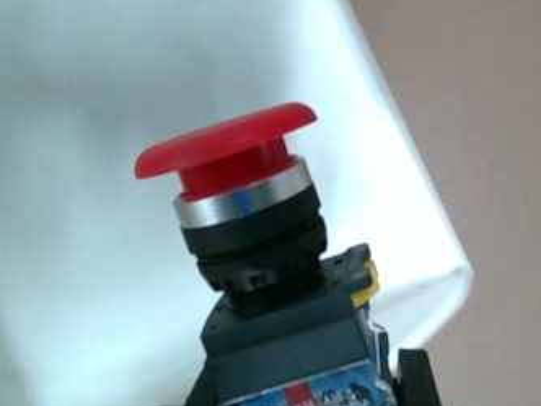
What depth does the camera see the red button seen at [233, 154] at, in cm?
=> 12.8 cm
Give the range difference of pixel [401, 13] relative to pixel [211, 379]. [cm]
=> 24.6 cm
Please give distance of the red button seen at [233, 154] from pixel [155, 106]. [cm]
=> 22.7 cm
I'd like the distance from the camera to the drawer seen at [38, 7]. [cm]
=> 33.7 cm
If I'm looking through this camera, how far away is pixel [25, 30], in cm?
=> 34.1 cm
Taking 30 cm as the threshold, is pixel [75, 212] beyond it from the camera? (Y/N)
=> Y
